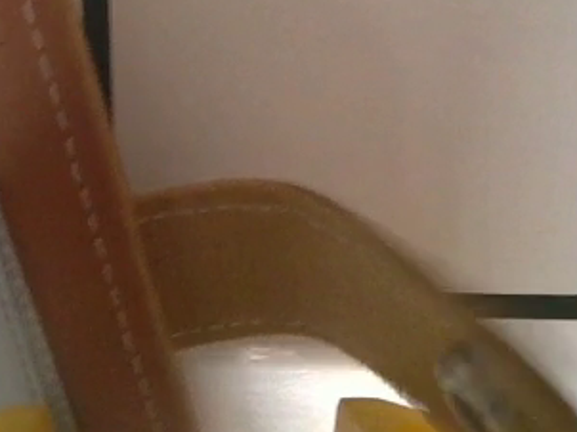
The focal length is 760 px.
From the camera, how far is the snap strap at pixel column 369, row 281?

About 10.6cm

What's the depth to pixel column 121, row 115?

About 10.4cm

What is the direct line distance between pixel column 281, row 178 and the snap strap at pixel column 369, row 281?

About 1.9cm

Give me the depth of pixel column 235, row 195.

About 10.7cm

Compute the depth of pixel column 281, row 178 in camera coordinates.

About 10.9cm

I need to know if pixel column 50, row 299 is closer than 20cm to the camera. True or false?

True

